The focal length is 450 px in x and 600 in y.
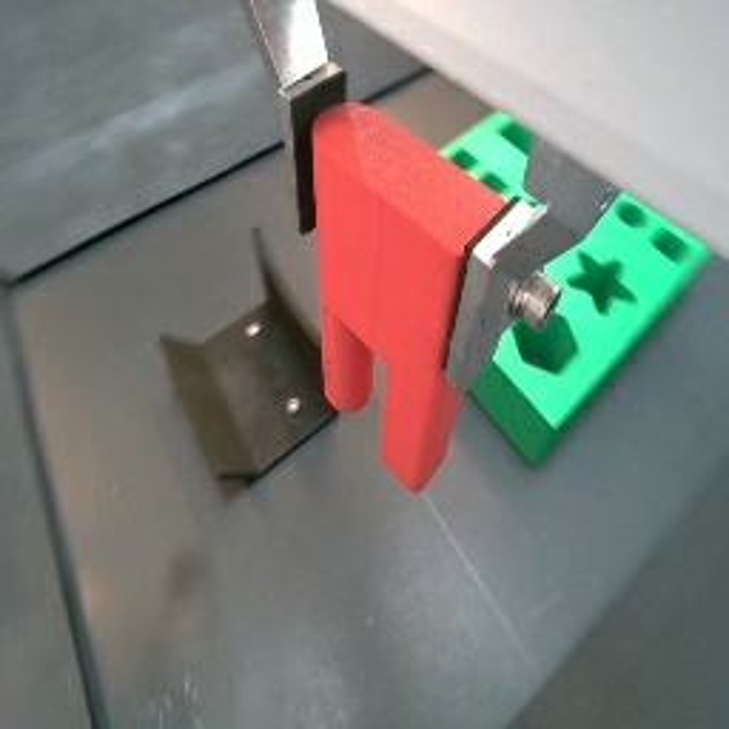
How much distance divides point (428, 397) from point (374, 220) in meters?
0.048

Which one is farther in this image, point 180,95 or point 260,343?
point 180,95

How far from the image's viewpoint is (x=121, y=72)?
489 mm

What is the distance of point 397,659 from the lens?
30.0 cm

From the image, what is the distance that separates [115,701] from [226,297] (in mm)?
270

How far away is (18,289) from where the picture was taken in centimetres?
45.9

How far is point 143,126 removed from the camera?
497mm

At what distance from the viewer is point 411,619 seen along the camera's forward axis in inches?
12.25

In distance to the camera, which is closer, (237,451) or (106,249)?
(237,451)

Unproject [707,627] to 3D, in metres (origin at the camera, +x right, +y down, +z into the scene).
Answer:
(0.206, 0.115, 0.260)

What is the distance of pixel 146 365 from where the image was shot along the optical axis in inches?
16.22

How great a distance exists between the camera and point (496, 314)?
11.4cm

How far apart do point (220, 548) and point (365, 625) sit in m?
0.117

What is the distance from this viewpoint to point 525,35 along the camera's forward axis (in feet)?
0.219

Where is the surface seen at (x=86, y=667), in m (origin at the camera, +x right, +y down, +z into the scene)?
(-0.184, 0.154, 0.302)

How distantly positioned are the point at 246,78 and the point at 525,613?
0.516 m

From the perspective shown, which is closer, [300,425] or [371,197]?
[371,197]

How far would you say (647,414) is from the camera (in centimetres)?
37.8

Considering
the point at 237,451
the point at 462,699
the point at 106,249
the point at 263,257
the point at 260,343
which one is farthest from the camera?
the point at 106,249

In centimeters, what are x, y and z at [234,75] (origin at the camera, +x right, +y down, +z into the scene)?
(-14.5, -26.2, 53.0)

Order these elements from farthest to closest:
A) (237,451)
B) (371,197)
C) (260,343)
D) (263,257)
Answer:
(260,343)
(263,257)
(237,451)
(371,197)

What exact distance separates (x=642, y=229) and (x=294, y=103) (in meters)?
0.393

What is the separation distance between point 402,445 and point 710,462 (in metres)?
0.325
